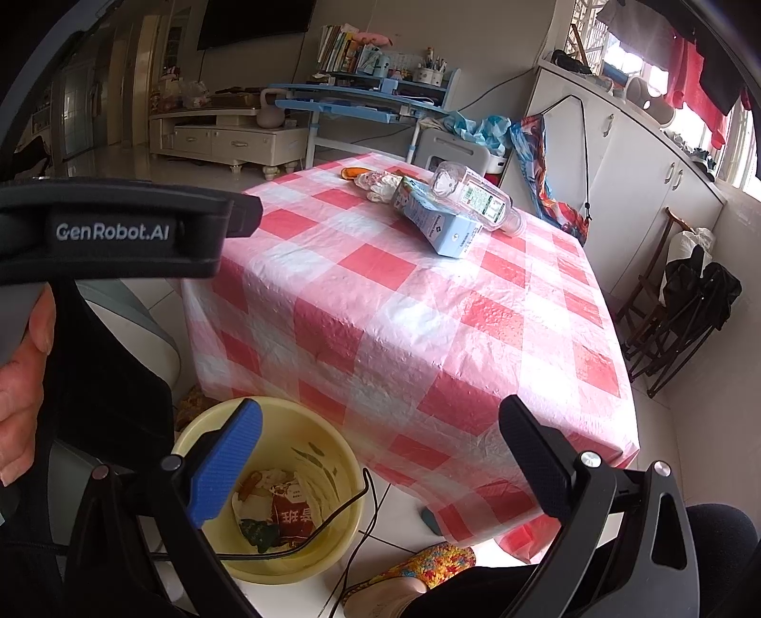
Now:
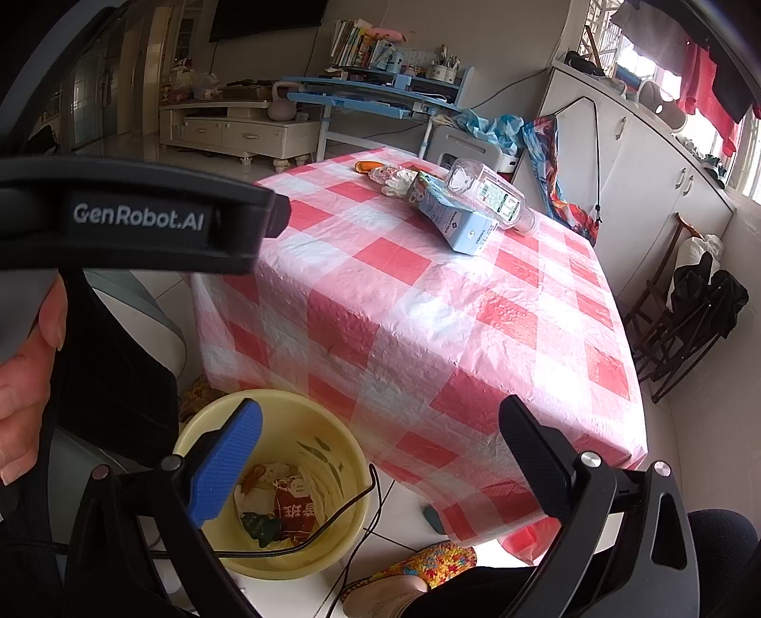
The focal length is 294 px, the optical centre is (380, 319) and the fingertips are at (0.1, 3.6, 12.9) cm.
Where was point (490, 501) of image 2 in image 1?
[485, 501]
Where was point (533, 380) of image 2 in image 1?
[519, 380]
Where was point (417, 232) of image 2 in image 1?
[402, 237]
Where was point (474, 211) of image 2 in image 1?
[457, 215]
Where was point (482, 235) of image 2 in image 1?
[466, 237]
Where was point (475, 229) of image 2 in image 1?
[459, 232]
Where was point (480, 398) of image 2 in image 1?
[466, 400]
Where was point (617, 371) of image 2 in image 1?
[607, 368]
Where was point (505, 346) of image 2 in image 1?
[490, 347]
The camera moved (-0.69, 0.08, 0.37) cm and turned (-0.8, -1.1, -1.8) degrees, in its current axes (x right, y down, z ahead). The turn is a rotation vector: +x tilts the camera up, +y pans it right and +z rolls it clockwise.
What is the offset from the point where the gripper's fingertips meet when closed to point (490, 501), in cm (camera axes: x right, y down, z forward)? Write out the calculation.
Match in image 1: (485, 501)
Lens distortion: too large to triangulate
Estimated depth ≈ 25.7 cm
Right of the camera ≈ 12.0 cm
Down from the camera ≈ 19.7 cm
Offset = (right, down, depth) - fingertips = (12.0, 19.7, 25.7) - (0.1, 3.6, 12.9) = (11.9, 16.1, 12.8) cm
Between the fingers? no
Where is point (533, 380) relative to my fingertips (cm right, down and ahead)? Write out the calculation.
Match in image 1: (519, 380)
Lens distortion: too large to triangulate
Estimated depth ≈ 18.3 cm
Right of the camera ≈ 10.8 cm
Down from the camera ≈ 4.3 cm
Offset = (right, down, depth) - fingertips = (10.8, 4.3, 18.3) - (0.1, 3.6, 12.9) = (10.7, 0.7, 5.4) cm
Between the fingers? no
